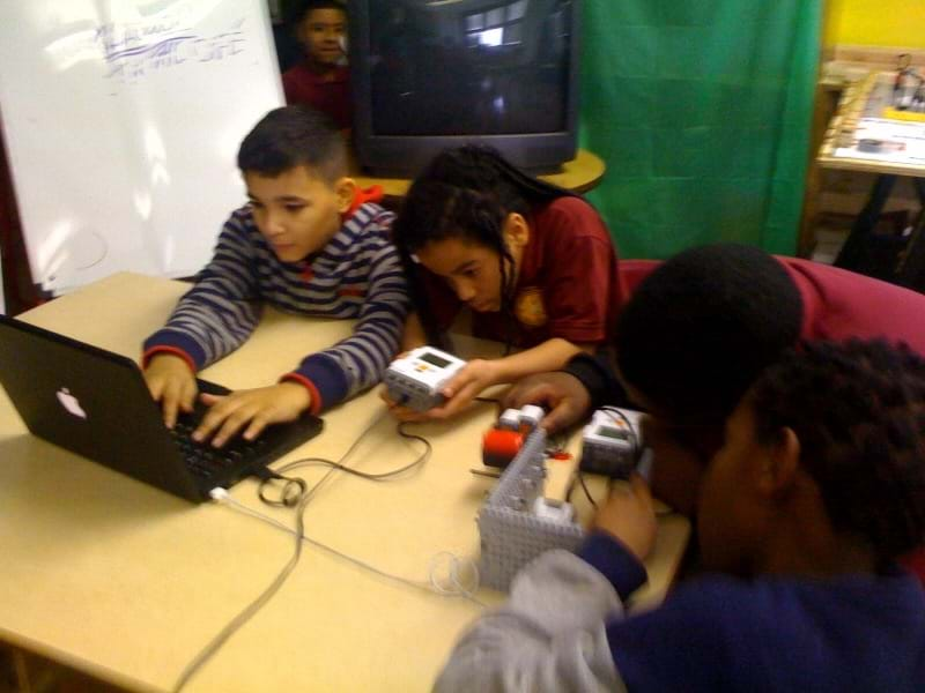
### dist the boy in striped shirt at (288, 275) to the girl with braided hair at (503, 268) (cm)? A rough figure will do. Tell me briefly.
About 41 centimeters, straight-line.

### I want the one farther from the camera, the boy in striped shirt at (288, 275) or the white cable at (424, 586). Tell me briefly.
The more distant is the boy in striped shirt.

### Measure how far the laptop keyboard at (212, 455) and the white cable at (424, 586) are from each other. (Unit: cm) A rough figure will do. Tell me briefly.
Estimated: 39 centimeters.

### Please tell me whether the laptop keyboard or the tv stand is farther from the camera. Tell me briefly.
Looks like the tv stand.

